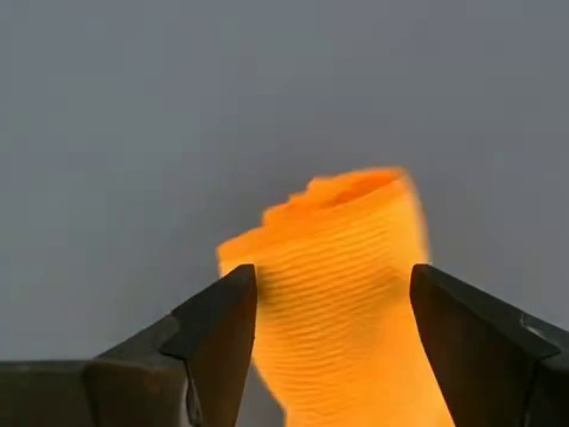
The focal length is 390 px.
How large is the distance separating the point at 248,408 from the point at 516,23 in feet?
0.659

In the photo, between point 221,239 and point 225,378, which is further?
point 221,239

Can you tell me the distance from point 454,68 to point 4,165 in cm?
18.2

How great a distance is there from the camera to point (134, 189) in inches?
5.72

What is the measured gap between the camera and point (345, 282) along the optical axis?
4.00 inches

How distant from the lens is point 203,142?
149mm

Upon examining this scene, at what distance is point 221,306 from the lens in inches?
3.11

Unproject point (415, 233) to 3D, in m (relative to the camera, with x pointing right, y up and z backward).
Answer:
(0.038, -0.006, -0.110)

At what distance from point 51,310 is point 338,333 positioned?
10.4 centimetres

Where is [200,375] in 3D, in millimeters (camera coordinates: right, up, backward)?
(-14, -27, -64)

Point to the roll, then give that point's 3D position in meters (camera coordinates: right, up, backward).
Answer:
(343,298), at (0.016, -0.023, -0.103)

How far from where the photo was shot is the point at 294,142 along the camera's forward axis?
15.4 cm

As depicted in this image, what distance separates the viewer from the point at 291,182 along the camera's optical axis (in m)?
0.152

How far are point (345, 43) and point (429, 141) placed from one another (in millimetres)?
54

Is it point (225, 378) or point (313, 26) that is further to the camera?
point (313, 26)

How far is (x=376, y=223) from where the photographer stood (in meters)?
0.101

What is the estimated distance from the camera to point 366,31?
0.525 feet

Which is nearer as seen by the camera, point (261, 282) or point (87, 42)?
point (261, 282)
